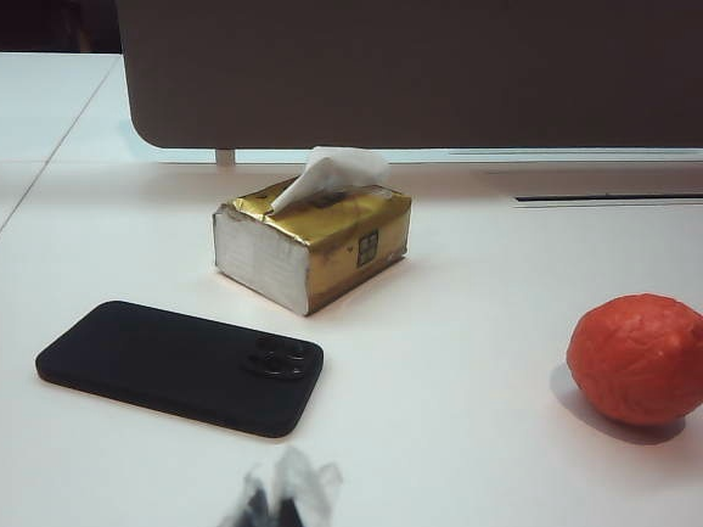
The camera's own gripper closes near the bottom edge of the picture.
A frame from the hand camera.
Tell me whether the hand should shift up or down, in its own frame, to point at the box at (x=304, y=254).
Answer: For pointing at the box at (x=304, y=254), the required vertical shift in gripper coordinates is down.
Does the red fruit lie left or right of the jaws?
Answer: Easy: right.
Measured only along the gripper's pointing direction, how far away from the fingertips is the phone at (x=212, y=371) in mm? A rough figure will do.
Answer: About 198 millimetres along the axis.
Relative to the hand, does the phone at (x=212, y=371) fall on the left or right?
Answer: It's left for the phone at (x=212, y=371).
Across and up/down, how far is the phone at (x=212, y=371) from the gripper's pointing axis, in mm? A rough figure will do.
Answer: You'd move 59 millimetres to the left and 119 millimetres down.
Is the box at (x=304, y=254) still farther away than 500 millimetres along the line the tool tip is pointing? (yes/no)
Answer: No.
